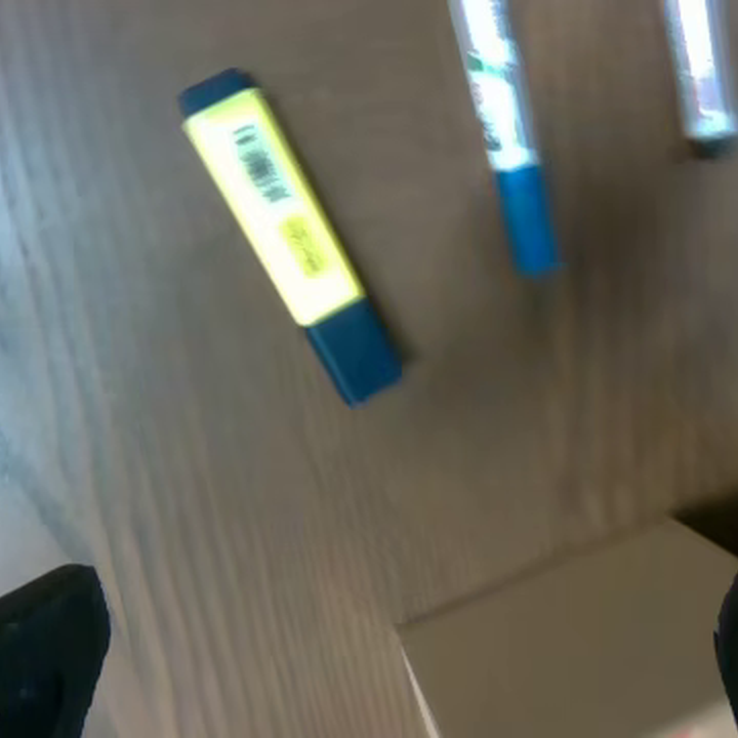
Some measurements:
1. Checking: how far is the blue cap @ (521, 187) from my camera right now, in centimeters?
About 23.9 cm.
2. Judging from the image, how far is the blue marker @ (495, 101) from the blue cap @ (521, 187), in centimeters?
Somewhere around 3.1 cm.
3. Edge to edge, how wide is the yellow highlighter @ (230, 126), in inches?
It measures about 1.0 in.
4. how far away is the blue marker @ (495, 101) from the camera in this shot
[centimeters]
It's about 23.2 cm away.
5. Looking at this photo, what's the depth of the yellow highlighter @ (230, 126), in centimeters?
The yellow highlighter @ (230, 126) sits about 20.9 cm away.
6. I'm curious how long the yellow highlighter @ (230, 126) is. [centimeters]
Somewhere around 11.5 cm.
